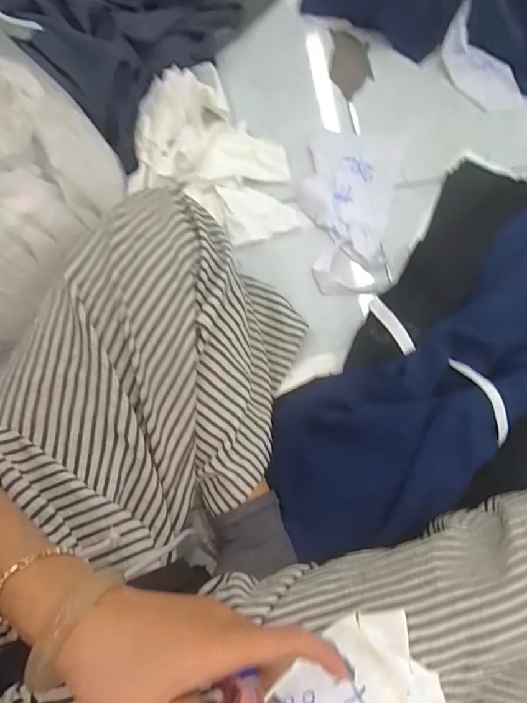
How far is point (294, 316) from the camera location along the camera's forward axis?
0.578m

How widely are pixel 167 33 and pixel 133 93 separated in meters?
0.116

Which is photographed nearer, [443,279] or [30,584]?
[30,584]

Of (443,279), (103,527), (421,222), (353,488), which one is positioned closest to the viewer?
(103,527)

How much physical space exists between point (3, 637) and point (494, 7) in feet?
3.013

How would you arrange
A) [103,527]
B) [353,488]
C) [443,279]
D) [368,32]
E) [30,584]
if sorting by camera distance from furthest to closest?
[368,32] → [443,279] → [353,488] → [103,527] → [30,584]

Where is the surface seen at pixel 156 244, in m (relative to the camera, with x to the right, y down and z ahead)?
(-0.100, -0.097, 0.480)

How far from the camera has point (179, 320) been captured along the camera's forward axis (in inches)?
18.20

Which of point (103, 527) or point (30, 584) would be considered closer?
point (30, 584)

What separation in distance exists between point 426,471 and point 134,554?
0.962 ft

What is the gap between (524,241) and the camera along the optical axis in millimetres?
549

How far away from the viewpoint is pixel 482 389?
18.15 inches

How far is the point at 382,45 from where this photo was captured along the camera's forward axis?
76.2 centimetres

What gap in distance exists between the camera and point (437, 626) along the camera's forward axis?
0.317 meters

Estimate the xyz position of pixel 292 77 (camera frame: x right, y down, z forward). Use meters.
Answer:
(0.053, -0.399, 0.750)

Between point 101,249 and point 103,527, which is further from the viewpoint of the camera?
point 101,249

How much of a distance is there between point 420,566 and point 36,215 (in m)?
0.508

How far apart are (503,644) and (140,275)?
453 mm

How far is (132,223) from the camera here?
487 millimetres

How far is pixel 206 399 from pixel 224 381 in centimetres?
2.7

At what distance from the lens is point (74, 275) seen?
469 mm

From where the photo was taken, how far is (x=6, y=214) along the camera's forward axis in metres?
0.503

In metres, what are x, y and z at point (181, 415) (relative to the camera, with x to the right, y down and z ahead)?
(-0.079, 0.070, 0.463)
